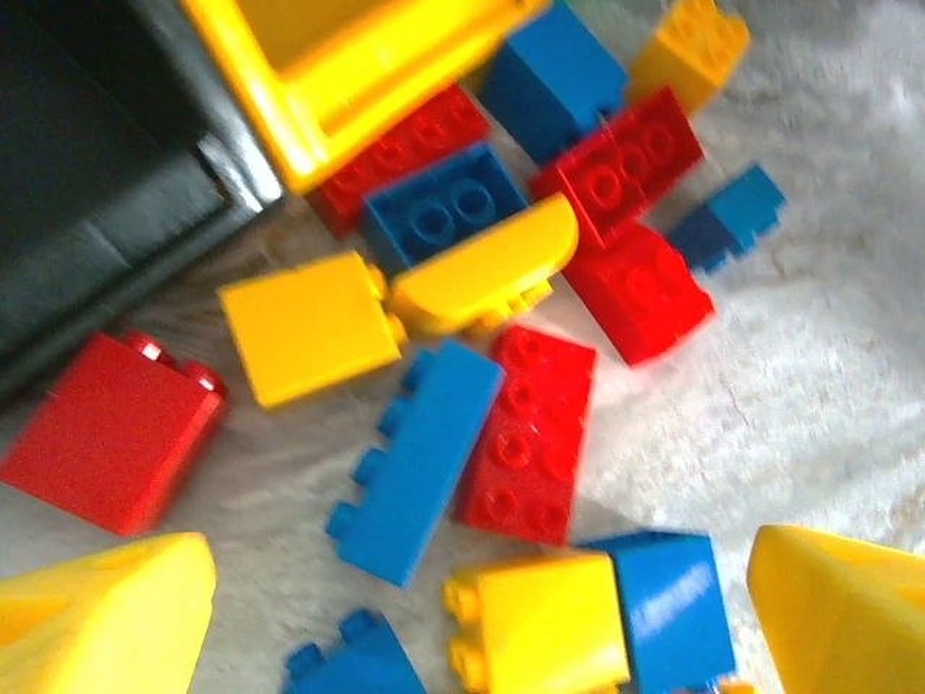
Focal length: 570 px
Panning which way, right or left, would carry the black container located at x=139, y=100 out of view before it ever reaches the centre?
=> right
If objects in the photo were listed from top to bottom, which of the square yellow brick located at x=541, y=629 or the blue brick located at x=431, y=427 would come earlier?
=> the blue brick
